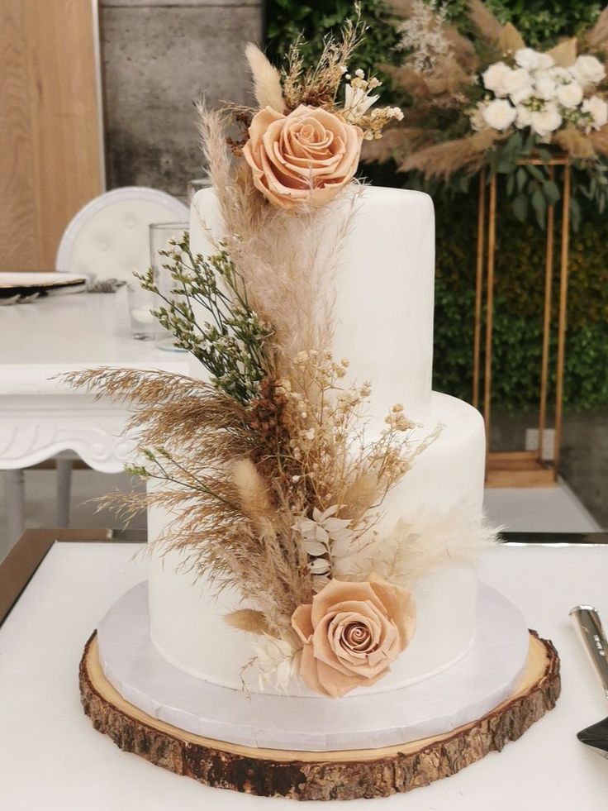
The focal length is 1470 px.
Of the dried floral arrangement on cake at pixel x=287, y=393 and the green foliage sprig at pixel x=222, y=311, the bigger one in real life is the dried floral arrangement on cake.
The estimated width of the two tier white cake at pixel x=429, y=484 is 22.1 cm.
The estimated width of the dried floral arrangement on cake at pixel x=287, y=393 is 22.6 cm.
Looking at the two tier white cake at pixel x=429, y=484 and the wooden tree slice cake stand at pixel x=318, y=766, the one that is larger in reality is the two tier white cake.
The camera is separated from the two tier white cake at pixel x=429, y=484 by 97.4 cm.
